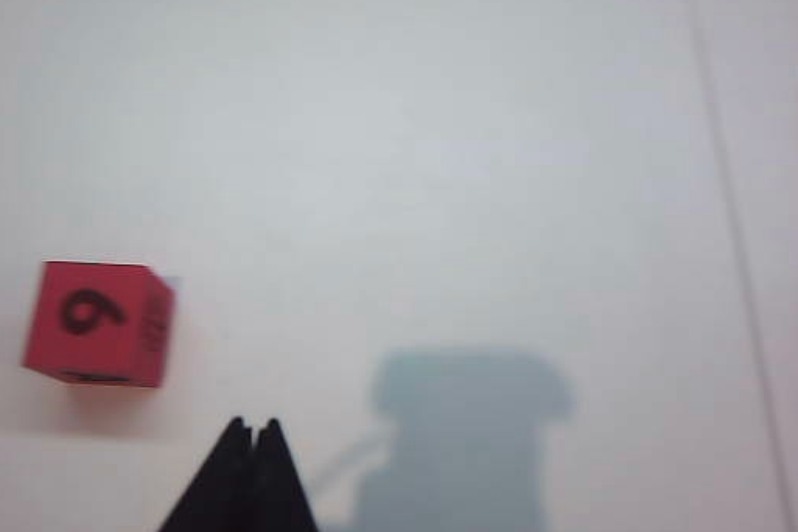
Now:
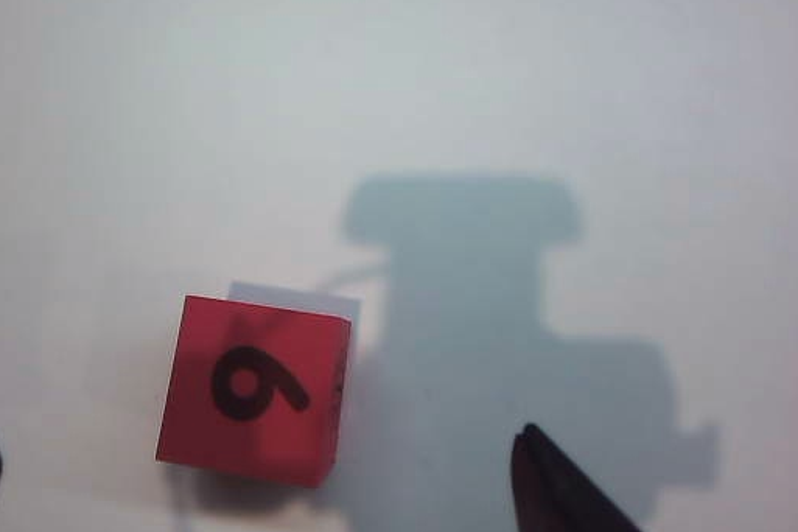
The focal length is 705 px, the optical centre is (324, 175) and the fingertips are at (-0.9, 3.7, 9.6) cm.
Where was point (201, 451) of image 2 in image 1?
[54, 357]
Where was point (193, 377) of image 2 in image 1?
[49, 311]
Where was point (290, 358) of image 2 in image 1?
[113, 293]
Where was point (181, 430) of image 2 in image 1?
[40, 346]
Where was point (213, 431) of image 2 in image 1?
[62, 344]
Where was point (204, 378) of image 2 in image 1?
[56, 311]
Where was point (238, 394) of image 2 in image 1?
[78, 318]
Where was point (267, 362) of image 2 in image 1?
[97, 296]
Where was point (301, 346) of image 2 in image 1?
[121, 284]
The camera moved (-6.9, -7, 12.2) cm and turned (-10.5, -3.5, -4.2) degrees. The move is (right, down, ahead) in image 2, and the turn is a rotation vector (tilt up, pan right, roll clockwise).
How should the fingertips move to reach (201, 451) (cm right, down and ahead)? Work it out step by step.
Same point in image 1: (54, 357)
Lens distortion: small
Without the rotation = (54, 357) rotated by (10.5, 3.5, 4.2) degrees = (102, 204)
Parallax in y = 204 - 451 = -247 px
Pixels from centre = 204 - 175 = 29 px
Depth = (focal length · move down - pixels from centre · move ahead) / parallax = (705 · (-7) - 29 · 12.2) / (-247) = (-4935 - 353.8) / (-247) = -5288.8 / (-247) = 21.4 cm
Right of the camera = (x - centre x) · depth / focal length = (201 - 324) · 21.4 / 705 = -3.7 cm
Down from the camera = (y - centre y) · depth / focal length = (451 - 175) · 21.4 / 705 = 8.4 cm
From the fingertips = (right, down, depth) - fingertips = (-3.7, 8.4, 21.4) - (-0.9, 3.7, 9.6) = (-2.8, 4.7, 11.8) cm
Would the fingertips close on that exact spot? no
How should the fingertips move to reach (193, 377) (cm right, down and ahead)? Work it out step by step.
Same point in image 1: (49, 311)
Lens distortion: small
Without the rotation = (49, 311) rotated by (10.5, 3.5, 4.2) degrees = (97, 161)
Parallax in y = 161 - 377 = -216 px
Pixels from centre = 161 - 175 = -14 px
Depth = (focal length · move down - pixels from centre · move ahead) / parallax = (705 · (-7) - (-14) · 12.2) / (-216) = (-4935 - (-170.8)) / (-216) = -4764.2 / (-216) = 22.1 cm
Right of the camera = (x - centre x) · depth / focal length = (193 - 324) · 22.1 / 705 = -4.1 cm
Down from the camera = (y - centre y) · depth / focal length = (377 - 175) · 22.1 / 705 = 6.3 cm
From the fingertips = (right, down, depth) - fingertips = (-4.1, 6.3, 22.1) - (-0.9, 3.7, 9.6) = (-3.2, 2.6, 12.5) cm
Would the fingertips close on that exact spot? no
